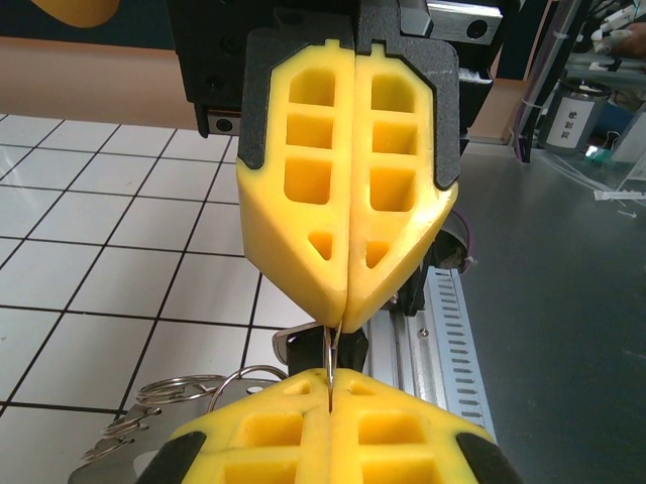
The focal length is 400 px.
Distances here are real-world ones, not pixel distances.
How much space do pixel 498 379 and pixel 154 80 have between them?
0.711 m

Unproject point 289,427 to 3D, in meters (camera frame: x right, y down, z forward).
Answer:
(-0.006, 0.033, 0.072)

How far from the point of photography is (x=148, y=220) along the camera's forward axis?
20.88 inches

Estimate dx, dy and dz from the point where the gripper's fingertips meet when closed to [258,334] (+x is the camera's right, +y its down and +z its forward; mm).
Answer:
(-66, 60, 324)

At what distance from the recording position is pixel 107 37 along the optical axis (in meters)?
0.666

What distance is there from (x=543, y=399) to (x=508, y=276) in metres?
0.159

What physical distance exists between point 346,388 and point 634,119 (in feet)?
2.455

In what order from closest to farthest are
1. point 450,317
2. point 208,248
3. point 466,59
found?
point 466,59
point 450,317
point 208,248

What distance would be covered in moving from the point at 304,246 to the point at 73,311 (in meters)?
0.435

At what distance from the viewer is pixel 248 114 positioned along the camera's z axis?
8.9cm

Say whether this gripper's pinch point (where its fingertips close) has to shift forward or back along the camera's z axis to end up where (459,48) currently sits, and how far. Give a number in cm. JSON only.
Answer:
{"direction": "forward", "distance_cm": 3.2}

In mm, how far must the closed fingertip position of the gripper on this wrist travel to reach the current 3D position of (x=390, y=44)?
85

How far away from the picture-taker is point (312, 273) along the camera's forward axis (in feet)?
0.270

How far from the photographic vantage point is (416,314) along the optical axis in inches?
17.62

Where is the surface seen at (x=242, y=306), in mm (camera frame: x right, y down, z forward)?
(-87, 68, 442)

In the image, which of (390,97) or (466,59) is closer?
(390,97)

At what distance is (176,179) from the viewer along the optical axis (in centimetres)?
59.7

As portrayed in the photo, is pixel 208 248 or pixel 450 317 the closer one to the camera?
pixel 450 317

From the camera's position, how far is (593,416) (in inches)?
14.75

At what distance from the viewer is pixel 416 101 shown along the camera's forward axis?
9.5 cm

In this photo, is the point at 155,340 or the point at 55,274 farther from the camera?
the point at 55,274

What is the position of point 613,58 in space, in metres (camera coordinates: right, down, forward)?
(0.754, -0.479, 1.021)

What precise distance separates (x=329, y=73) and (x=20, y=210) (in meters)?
0.593

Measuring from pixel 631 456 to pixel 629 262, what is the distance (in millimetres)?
276

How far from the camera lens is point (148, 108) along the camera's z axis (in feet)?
2.435

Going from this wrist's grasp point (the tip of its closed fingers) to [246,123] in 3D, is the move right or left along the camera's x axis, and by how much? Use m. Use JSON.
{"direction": "left", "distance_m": 0.018}

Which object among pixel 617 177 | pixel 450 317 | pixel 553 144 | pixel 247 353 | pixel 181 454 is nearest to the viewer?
pixel 181 454
